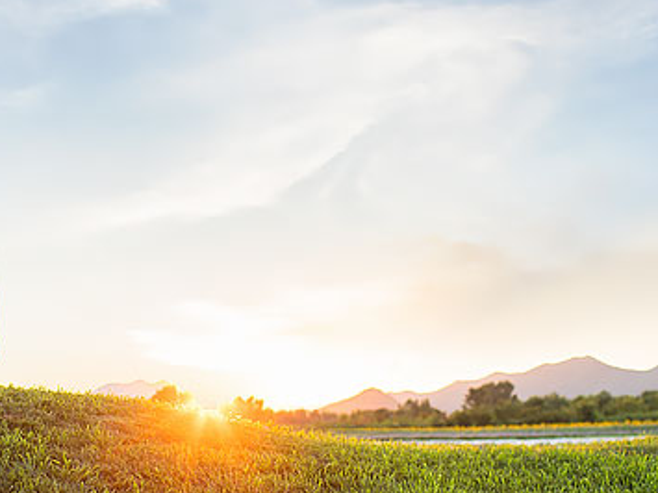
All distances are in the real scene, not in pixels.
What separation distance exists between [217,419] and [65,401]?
142 cm

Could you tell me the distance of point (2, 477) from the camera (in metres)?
5.84

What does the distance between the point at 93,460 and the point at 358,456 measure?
226 centimetres

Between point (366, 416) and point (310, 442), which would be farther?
point (366, 416)

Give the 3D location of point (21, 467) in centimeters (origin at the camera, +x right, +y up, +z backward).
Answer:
(-206, -149, -597)

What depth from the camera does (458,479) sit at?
23.1 ft

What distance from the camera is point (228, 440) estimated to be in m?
7.53

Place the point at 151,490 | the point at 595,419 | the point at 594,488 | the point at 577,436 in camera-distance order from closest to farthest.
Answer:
the point at 151,490
the point at 594,488
the point at 577,436
the point at 595,419

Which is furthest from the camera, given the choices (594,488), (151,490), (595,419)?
(595,419)

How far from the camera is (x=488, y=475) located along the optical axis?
733cm

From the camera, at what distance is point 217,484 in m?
6.22

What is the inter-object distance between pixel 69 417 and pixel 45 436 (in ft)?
2.10

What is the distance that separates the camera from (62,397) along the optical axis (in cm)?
792

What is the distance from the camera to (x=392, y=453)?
26.3ft

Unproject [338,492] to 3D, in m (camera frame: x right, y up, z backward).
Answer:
(0.05, -1.69, -6.38)

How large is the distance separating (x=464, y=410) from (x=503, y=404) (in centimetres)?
150

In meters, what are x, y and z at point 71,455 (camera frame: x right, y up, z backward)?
(-1.83, -1.49, -6.38)

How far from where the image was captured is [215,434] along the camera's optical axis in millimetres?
7667

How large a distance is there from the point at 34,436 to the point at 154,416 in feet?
4.75

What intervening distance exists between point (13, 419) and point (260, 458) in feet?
6.38

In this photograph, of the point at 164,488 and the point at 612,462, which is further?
the point at 612,462

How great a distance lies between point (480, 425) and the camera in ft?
78.8

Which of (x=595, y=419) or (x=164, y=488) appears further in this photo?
(x=595, y=419)
